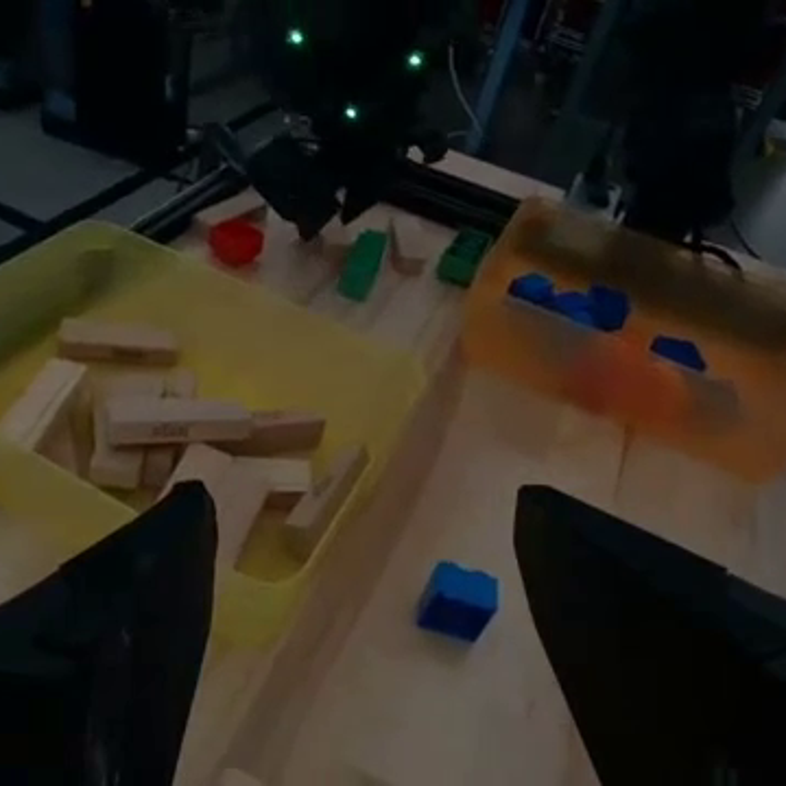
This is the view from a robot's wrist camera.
**From the camera's perspective, should a hand pushing the pale block at column 149, row 422 sideways away from the gripper start on its right or left side?**
right

**If we cropped this photo down to only its right half, would the wooden block at column 125, row 341 still be in it?**
no

**A sideways reach starts at the pale block at column 149, row 422 and ends at the blue brick at column 461, row 592. Which image direction is that, left or right?**
right

**Gripper shoves the blue brick at column 461, row 592 sideways, camera view: which way does it go, left or right?**
right

**If someone crossed the wooden block at column 125, row 341 over to the gripper's opposite side, would it move left or right as seen by the camera?**
right

